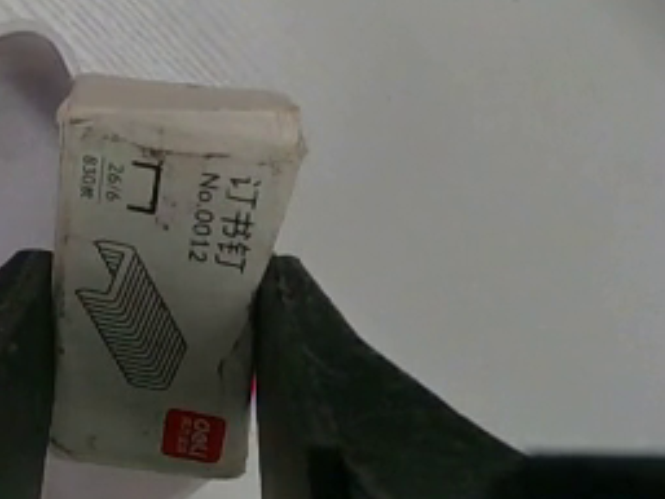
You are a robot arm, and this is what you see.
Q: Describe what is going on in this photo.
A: A dark gripper is holding a small, worn white box of staples with Chinese writing, a drawing of staples and a red deli logo. Behind it is a plain pale surface, with a curved, pale purplish object partly visible on the left.
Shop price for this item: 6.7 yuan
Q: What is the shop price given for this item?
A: 6.7 yuan
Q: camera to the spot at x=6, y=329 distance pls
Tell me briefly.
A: 10.8cm from the camera.
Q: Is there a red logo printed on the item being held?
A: Yes, there is.
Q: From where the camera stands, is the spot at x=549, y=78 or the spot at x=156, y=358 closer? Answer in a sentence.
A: The spot at x=156, y=358 is nearer.
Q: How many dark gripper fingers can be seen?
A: Two dark gripper fingers can be seen.
